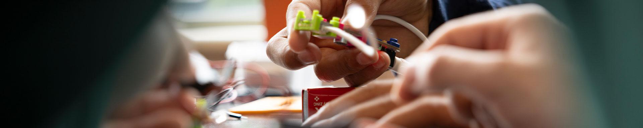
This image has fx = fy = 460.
Comparing the green lego-like brick at (314, 23) with the red battery, the object at greater depth is the red battery.
Taking its longest dimension, the green lego-like brick at (314, 23) measures about 1.8 cm.
